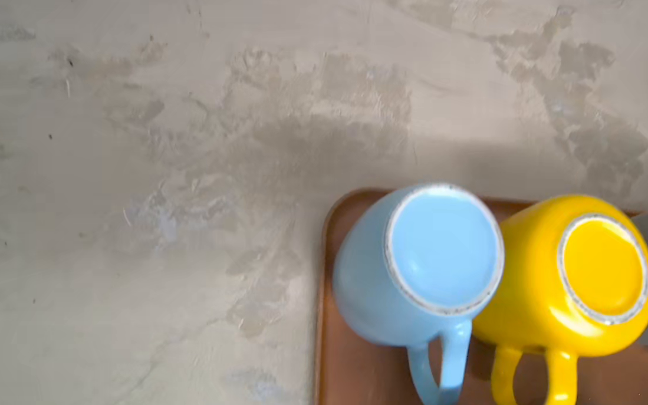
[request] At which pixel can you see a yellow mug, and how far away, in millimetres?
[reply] (602, 268), 180 millimeters
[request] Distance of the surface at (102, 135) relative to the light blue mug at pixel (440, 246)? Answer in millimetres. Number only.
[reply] 236
